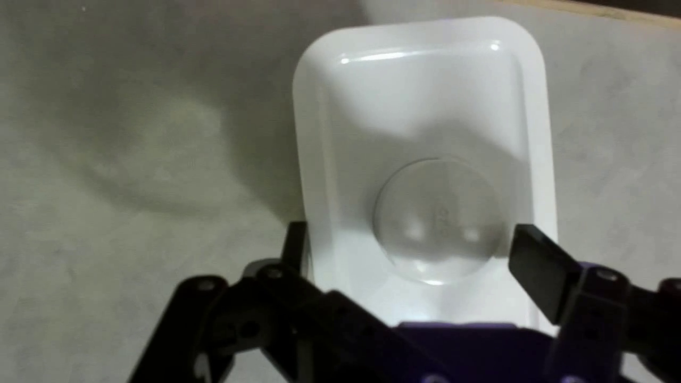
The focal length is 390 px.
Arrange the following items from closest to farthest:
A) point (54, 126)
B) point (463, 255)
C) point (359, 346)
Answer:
point (359, 346)
point (463, 255)
point (54, 126)

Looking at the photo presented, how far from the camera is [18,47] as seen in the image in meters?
0.29

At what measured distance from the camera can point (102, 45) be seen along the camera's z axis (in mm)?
293

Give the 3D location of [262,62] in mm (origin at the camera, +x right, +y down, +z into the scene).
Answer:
(-63, -102, 305)

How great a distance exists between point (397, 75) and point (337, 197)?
6.5cm

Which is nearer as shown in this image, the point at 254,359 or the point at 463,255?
the point at 463,255

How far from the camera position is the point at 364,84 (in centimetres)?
18.6

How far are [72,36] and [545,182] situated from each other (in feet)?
1.10

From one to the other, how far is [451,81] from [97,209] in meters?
0.28

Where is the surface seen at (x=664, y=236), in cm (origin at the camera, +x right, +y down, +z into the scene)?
(29.3, 4.0, 35.6)

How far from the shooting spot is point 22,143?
0.30 meters

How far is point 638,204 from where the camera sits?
351 millimetres

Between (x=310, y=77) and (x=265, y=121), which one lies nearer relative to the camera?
(x=310, y=77)

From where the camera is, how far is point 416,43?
0.18m

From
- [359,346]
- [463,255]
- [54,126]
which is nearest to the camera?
[359,346]

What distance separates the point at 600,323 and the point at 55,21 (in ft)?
1.22

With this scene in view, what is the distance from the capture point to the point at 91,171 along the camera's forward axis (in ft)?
0.99

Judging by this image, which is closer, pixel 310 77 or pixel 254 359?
pixel 310 77

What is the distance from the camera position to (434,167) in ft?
0.59

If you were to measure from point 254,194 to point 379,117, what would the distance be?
16.1 cm

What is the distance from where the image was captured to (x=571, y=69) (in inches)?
13.12

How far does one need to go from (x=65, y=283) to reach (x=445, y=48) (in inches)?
12.88

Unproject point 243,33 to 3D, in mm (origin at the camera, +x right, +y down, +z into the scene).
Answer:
(-77, -124, 302)
